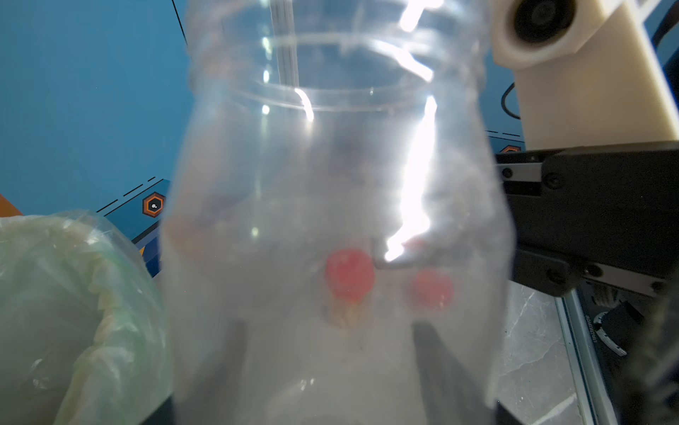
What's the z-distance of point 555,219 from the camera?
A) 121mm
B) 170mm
A)
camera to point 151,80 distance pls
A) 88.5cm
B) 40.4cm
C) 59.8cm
B)
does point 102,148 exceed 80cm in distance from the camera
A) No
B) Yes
A)
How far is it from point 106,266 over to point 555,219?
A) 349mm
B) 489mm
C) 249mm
C)
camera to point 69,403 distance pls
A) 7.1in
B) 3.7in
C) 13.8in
B)
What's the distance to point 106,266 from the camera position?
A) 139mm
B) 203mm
A)
